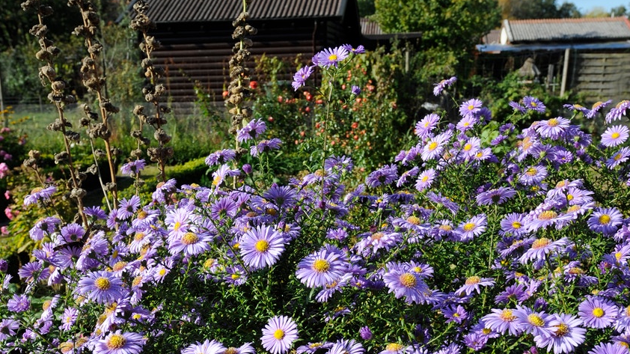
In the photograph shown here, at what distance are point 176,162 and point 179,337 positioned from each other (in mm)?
7383

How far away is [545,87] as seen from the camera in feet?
35.4

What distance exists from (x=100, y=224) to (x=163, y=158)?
0.42 meters

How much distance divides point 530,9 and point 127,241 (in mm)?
70908

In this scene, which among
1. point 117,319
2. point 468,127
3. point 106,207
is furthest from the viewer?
point 106,207

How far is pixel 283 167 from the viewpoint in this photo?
500 centimetres

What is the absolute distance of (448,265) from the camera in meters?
1.83

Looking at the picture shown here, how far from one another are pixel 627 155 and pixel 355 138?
11.9 ft

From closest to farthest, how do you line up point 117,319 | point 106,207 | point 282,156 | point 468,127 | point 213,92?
1. point 117,319
2. point 468,127
3. point 106,207
4. point 282,156
5. point 213,92

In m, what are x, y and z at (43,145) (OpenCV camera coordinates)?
(-4.88, -0.57, 8.98)

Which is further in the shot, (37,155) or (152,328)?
(37,155)

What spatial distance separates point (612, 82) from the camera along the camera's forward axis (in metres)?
10.9

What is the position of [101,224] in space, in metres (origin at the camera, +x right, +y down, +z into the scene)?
(-0.97, 0.21, 2.28)

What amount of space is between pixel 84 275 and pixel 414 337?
40.7 inches

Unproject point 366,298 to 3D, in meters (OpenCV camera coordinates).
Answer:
(0.15, 0.36, 1.50)

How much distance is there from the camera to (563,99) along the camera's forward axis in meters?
9.59

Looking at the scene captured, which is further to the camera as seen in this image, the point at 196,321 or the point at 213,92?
the point at 213,92

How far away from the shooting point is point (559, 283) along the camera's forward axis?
1427 mm

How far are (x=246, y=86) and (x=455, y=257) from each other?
1492mm

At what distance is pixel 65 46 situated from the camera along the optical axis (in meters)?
17.1

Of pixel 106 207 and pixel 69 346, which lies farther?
pixel 106 207

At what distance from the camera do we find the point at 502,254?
169cm

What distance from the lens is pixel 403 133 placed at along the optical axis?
21.6 feet
